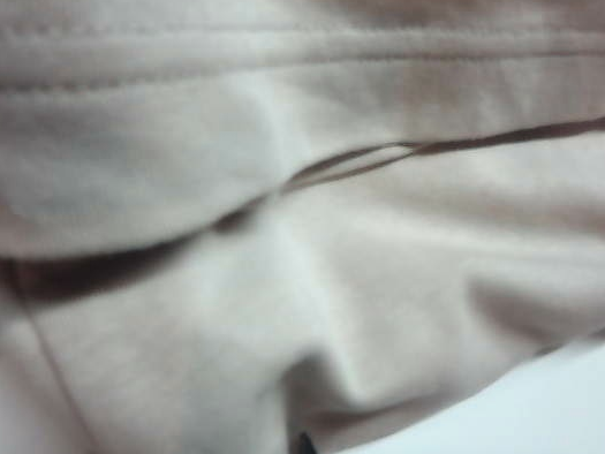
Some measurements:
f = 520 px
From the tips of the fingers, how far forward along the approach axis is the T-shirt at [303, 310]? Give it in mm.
17 mm
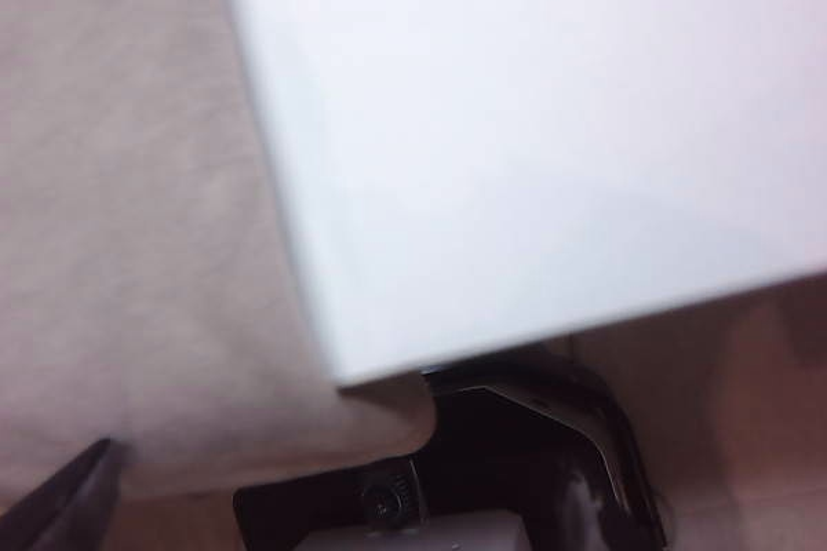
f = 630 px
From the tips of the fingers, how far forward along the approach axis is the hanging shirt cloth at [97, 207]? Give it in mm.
26 mm
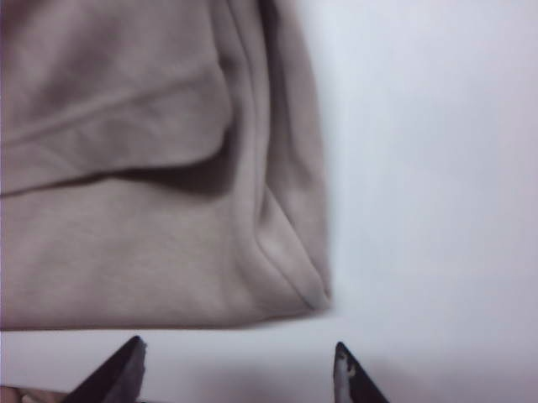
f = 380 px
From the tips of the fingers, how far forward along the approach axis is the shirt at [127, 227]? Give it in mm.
63 mm
